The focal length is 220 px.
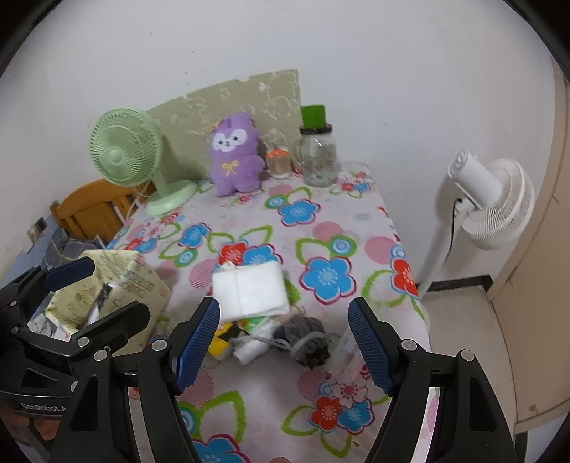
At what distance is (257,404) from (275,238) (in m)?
0.27

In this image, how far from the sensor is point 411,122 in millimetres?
466

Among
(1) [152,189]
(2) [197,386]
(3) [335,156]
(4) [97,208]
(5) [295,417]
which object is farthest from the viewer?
(4) [97,208]

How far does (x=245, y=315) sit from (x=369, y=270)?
0.18 meters

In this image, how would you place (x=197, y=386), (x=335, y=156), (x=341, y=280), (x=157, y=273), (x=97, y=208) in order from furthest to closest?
1. (x=97, y=208)
2. (x=335, y=156)
3. (x=157, y=273)
4. (x=341, y=280)
5. (x=197, y=386)

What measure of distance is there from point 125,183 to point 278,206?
15.99 inches

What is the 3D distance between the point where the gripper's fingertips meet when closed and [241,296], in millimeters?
126

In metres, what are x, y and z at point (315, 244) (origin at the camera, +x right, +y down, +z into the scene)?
(0.052, 0.002, 0.355)

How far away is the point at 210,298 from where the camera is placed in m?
0.11

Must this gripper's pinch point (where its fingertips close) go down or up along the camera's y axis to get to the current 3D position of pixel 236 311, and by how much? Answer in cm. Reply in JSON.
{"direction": "down", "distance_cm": 3.9}

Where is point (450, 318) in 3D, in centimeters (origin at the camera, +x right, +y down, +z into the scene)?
(87.2, 38.8, 85.2)

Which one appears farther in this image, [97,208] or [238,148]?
[97,208]

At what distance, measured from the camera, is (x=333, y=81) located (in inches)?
17.03

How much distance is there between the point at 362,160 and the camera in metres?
0.57

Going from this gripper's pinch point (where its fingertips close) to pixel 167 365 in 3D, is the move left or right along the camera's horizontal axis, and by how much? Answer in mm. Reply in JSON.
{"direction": "left", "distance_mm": 45}

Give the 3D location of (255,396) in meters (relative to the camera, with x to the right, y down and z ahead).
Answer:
(-0.030, 0.165, 0.195)

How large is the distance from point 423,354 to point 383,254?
276 mm

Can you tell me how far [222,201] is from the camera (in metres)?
0.52

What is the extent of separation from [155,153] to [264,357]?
0.48 m

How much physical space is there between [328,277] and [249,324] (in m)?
0.13

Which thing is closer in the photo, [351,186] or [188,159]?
[351,186]

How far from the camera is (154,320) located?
275 millimetres

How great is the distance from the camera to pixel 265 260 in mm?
348

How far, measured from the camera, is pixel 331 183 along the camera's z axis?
1.613 feet

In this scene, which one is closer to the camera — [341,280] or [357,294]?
[357,294]

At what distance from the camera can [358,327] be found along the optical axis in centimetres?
9.8

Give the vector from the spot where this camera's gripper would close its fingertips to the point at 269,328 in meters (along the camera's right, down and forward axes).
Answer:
(-0.016, 0.058, 0.103)
